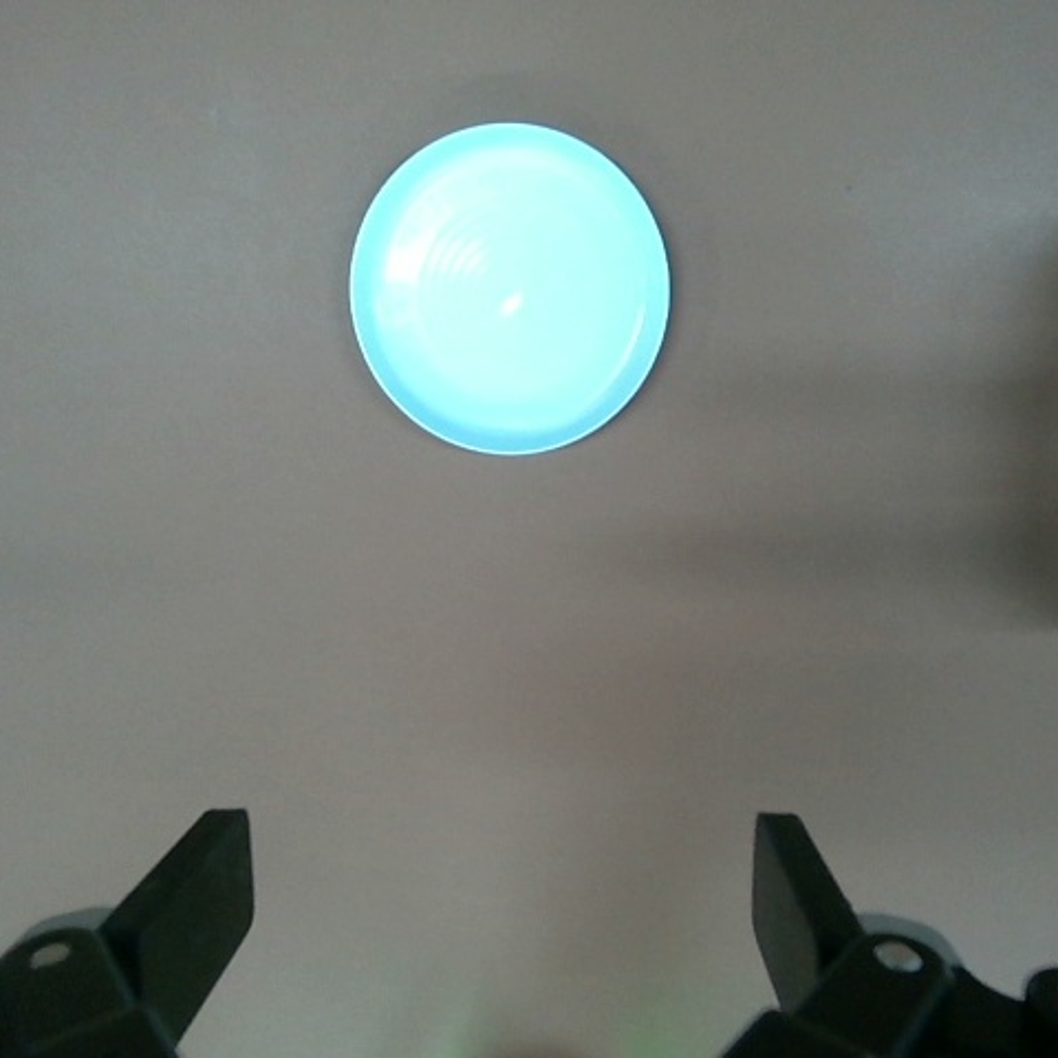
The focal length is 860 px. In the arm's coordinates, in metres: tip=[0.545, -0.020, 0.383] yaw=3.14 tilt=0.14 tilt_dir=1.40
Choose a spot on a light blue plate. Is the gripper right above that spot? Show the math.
Light blue plate: at (512, 281)
Going straight down, the gripper lands at: (553, 497)
Error right in the picture ~ -0.021 m
Error up in the picture ~ 0.133 m
Picture right, in the arm's axes = (cos(yaw), sin(yaw)) = (cos(3.14), sin(3.14)) = (-1.000, 0.002)
Picture up, in the arm's axes = (-sin(yaw), cos(yaw)) = (-0.002, -1.000)
Move = error right * picture right + error up * picture up = -0.021 * (-1.000, 0.002) + 0.133 * (-0.002, -1.000) = (0.021, -0.133) m
Target = tip + move = (0.545, -0.020) + (0.021, -0.133) = (0.566, -0.153) m
Length of the move = sqrt(0.021**2 + (-0.133)**2) = 0.135 m
Lined up (within 0.02 m)? 0.135 >= 0.02, so no
